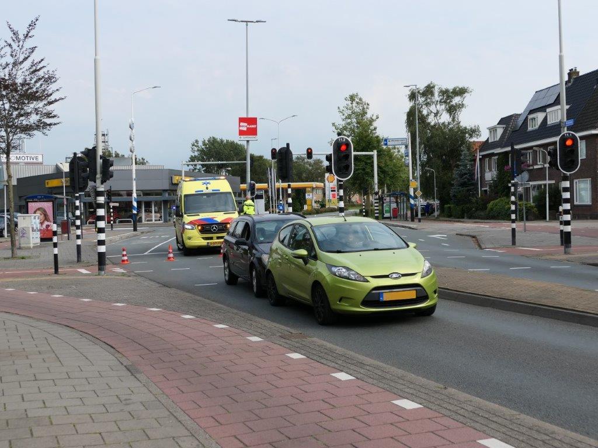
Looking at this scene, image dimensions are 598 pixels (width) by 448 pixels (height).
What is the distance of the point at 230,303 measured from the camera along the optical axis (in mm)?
12250

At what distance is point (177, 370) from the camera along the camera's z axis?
6.70m

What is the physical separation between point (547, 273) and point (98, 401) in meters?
12.6

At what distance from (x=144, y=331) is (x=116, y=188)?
215 feet

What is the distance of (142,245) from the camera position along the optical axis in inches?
1242

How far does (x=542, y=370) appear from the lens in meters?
6.59

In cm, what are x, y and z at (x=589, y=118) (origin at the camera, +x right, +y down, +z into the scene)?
(1935, -702, 4603)

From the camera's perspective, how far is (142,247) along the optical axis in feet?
100

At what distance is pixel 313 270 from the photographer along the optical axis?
9859 millimetres

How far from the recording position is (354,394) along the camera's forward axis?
561cm

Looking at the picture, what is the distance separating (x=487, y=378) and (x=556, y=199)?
43.3 meters

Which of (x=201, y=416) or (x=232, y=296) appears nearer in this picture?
(x=201, y=416)

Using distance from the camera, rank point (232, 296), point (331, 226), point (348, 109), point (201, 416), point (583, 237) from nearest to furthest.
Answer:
point (201, 416), point (331, 226), point (232, 296), point (583, 237), point (348, 109)

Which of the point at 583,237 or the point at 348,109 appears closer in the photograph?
the point at 583,237

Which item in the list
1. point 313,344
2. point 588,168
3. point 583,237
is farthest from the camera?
point 588,168

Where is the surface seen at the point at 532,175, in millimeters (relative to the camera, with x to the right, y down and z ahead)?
(18101, -3729, 53500)

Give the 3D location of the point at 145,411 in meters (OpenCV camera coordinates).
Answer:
(-1.15, 1.41, 5.18)

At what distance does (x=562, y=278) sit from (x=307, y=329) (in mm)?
7401

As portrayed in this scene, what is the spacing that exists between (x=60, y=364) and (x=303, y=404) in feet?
9.02

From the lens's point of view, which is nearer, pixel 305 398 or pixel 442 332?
pixel 305 398

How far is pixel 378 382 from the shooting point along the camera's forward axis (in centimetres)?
600

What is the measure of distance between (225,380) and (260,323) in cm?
330

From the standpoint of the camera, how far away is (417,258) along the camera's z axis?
9820 millimetres
